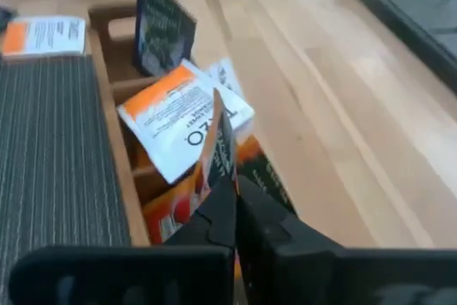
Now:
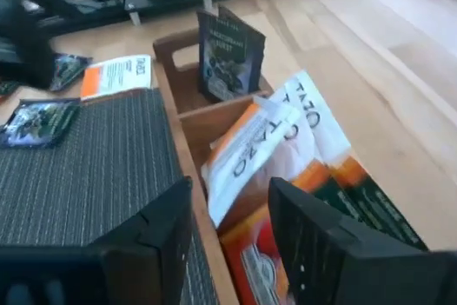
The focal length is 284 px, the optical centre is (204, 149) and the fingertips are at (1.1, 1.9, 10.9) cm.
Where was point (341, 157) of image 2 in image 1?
[246, 136]
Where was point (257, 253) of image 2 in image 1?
[173, 222]
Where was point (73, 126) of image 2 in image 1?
out of view
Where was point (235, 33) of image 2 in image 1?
[170, 13]
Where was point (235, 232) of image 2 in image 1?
[156, 202]
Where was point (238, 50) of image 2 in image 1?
[172, 30]
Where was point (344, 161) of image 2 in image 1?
[247, 139]
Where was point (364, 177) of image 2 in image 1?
[259, 153]
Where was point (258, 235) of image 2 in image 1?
[176, 207]
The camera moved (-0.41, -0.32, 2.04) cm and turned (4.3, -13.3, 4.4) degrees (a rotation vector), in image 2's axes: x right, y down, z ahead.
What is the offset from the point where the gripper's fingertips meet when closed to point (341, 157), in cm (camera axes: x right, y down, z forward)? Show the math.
Match in image 1: (246, 136)
Lens distortion: small
Without the rotation = (246, 136) rotated by (-4.3, 13.3, -4.4) degrees = (317, 151)
Disparity in x = 317 - 341 = -24 px
Pixels from centre = 317 - 204 = 113 px
Depth = (focal length · move right - pixels from centre · move ahead) / disparity = (284 · (-0.41) - 113 · 2.04) / (-24) = (-116.44 - 230.52) / (-24) = -346.96 / (-24) = 14.5 cm
Right of the camera = (x - centre x) · depth / focal length = (341 - 204) · 14.5 / 284 = 7.0 cm
Down from the camera = (y - centre y) · depth / focal length = (157 - 149) · 14.5 / 284 = 0.4 cm
Offset = (right, down, depth) - fingertips = (7.0, 0.4, 14.5) - (1.1, 1.9, 10.9) = (5.9, -1.5, 3.6) cm
Would closing now pinch that exact spot? no
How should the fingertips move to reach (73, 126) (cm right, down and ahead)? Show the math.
Match in image 1: out of view, so can't triangulate
Estimated depth ≈ 28.3 cm
Right of the camera = (x - centre x) · depth / focal length = (73 - 204) · 28.3 / 284 = -13.1 cm
Down from the camera = (y - centre y) · depth / focal length = (126 - 149) · 28.3 / 284 = -2.3 cm
Offset = (right, down, depth) - fingertips = (-13.1, -2.3, 28.3) - (1.1, 1.9, 10.9) = (-14.2, -4.2, 17.4) cm
Would closing now pinch that exact spot? no
